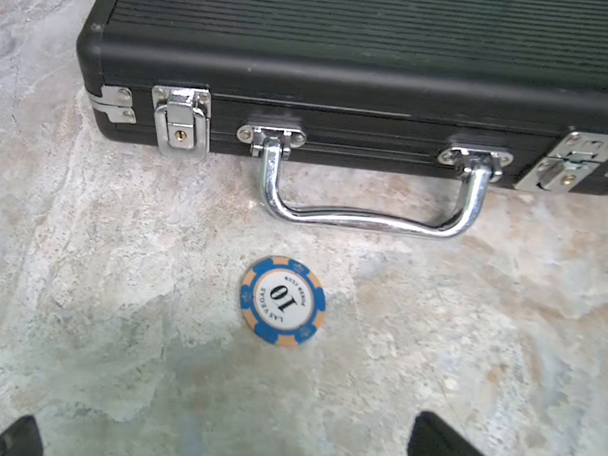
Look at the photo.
What's the range from the camera to the surface at (285, 25)?
A. 0.379 metres B. 0.189 metres

B

Depth of the surface at (547, 155) from the viewer?
A. 0.212 metres B. 0.121 metres C. 0.039 metres D. 0.068 metres

A

What depth would a depth sensor at the camera report for the surface at (385, 259)?
A. 0.432 metres B. 0.209 metres

B

What's the camera's distance to the surface at (313, 8)?
A. 0.281 metres B. 0.200 metres

B

Can you see whether the surface at (419, 420) or the surface at (542, 106) is farther from the camera?
A. the surface at (419, 420) B. the surface at (542, 106)

B

